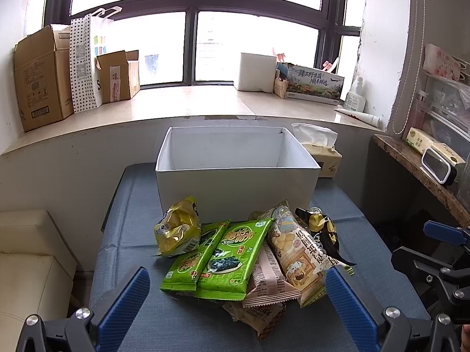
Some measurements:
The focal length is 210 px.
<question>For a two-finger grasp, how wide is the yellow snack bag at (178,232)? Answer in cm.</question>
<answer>7.6 cm.</answer>
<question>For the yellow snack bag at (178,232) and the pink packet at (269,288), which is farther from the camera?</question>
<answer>The yellow snack bag.</answer>
